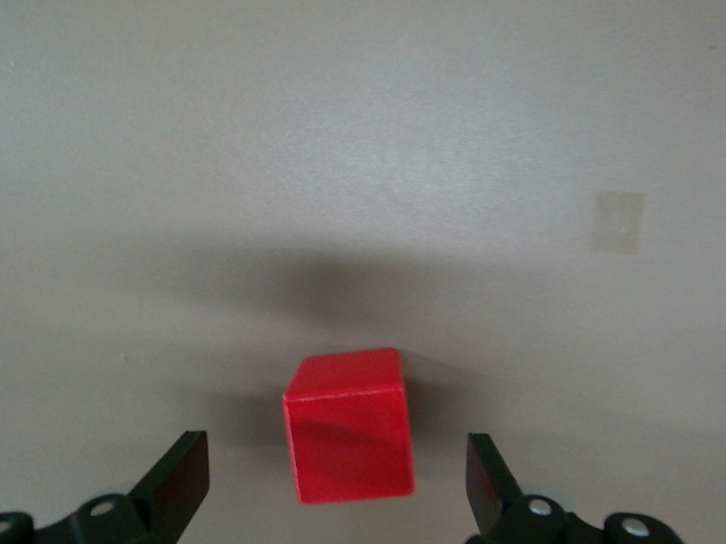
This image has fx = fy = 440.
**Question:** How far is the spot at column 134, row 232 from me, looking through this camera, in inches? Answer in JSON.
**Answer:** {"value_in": 8.1}

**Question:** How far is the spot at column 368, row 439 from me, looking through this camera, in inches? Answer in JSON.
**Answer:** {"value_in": 6.7}

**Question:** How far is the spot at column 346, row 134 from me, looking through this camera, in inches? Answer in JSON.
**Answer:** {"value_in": 7.7}

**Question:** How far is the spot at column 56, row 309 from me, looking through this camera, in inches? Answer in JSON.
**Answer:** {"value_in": 8.4}

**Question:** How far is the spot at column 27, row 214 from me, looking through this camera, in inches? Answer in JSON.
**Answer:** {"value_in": 8.1}

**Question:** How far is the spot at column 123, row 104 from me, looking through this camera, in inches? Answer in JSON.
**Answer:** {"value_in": 7.7}

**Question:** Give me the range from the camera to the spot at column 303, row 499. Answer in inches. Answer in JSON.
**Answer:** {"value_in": 7.0}

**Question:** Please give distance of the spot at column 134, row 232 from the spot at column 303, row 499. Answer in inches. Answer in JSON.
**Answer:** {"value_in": 5.6}

